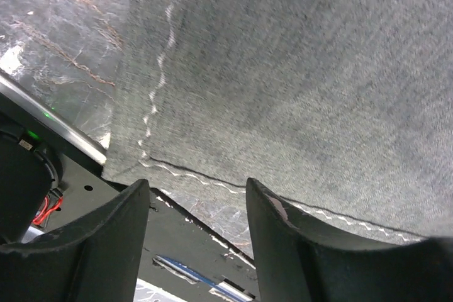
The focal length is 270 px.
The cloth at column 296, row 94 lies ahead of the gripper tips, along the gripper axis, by 0.044 meters.
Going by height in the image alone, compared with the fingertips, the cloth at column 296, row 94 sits higher.
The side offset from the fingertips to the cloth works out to 0.058 meters to the right.
